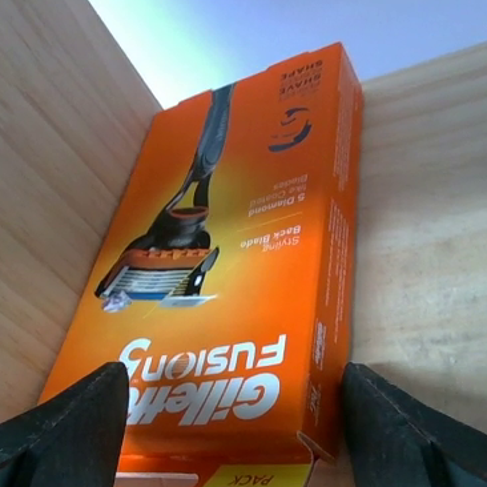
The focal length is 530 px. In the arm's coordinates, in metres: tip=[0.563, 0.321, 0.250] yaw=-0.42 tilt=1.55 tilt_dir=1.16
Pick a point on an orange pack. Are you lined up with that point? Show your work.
Orange pack: pixel (217, 294)
Going straight down, the gripper lands at: (223, 366)
Gap right in the image ≈ -0.002 m
Gap up in the image ≈ 0.026 m
Image right, in the arm's axes = (cos(yaw), sin(yaw)) = (cos(-0.42), sin(-0.42)) = (0.913, -0.408)
Image up, in the arm's axes = (-sin(yaw), cos(yaw)) = (0.408, 0.913)
Move = gap right * image right + gap up * image up = -0.002 * (0.913, -0.408) + 0.026 * (0.408, 0.913) = (0.009, 0.025) m
Goal = tip + move = (0.563, 0.321) + (0.009, 0.025) = (0.572, 0.346) m
Distance to move = sqrt(0.009^2 + 0.025^2) = 0.027 m
Lined up (within 0.02 m)? 0.027 >= 0.02, so no
